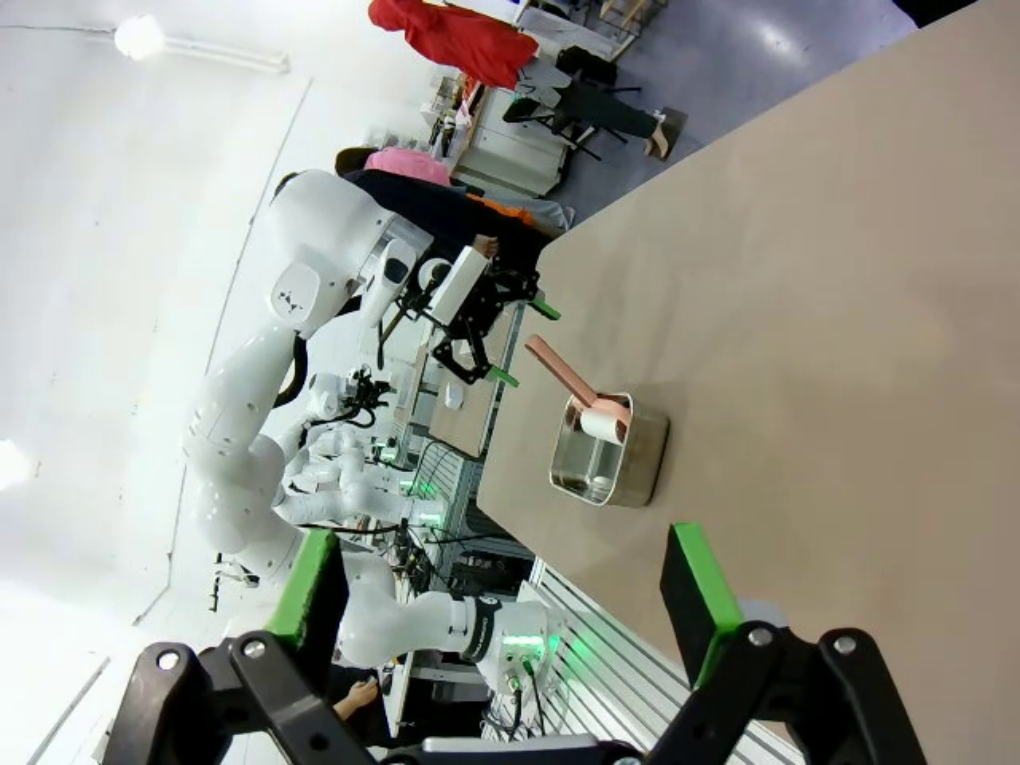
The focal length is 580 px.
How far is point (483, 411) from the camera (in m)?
2.109
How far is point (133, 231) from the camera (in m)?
3.381
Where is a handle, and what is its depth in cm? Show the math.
Position in the image: (539, 349)
Endpoints: (529, 337), (593, 402)
Apparent size = √((593 − 529)² + (402 − 337)²) = 91 px
Real size ≈ 10.5 cm
Depth = focal length × real size / apparent size = 580 × 10.5 / 91 = 66.9 cm
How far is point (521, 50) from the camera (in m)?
2.210
